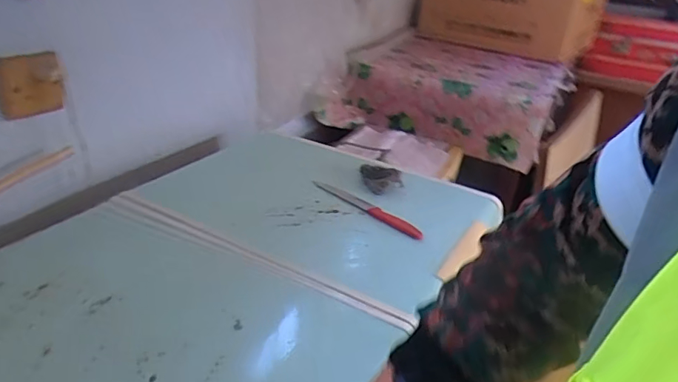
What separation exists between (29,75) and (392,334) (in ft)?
2.024

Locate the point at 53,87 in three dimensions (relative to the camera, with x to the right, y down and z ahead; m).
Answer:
(-0.413, -0.149, 0.717)

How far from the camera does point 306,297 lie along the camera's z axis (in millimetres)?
597

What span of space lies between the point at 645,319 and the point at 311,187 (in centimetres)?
73.3

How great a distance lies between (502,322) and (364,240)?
0.422 m

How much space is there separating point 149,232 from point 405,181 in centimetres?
44.6

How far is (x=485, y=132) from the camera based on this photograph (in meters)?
1.504

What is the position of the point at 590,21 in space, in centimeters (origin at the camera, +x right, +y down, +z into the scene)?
(115.2, -77.5, 227.1)

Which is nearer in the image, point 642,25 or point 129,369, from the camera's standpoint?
point 129,369

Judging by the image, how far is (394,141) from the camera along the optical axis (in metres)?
1.447

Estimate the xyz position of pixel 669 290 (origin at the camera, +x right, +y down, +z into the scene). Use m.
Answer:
(0.113, 0.034, 0.169)

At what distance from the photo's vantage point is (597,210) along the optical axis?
271 millimetres

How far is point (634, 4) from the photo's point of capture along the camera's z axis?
2437mm

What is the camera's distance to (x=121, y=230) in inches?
27.30

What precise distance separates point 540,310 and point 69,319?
1.628 feet

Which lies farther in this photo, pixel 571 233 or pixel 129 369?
pixel 129 369

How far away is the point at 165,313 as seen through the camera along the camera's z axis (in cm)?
56.6

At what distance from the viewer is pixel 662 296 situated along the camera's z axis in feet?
0.559

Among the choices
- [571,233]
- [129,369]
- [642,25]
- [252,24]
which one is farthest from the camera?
[642,25]

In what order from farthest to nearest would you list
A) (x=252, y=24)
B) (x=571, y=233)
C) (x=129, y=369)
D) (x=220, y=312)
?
(x=252, y=24)
(x=220, y=312)
(x=129, y=369)
(x=571, y=233)

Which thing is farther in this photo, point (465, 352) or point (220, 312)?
point (220, 312)

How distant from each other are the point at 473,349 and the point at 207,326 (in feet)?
1.087

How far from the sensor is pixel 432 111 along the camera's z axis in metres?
1.512
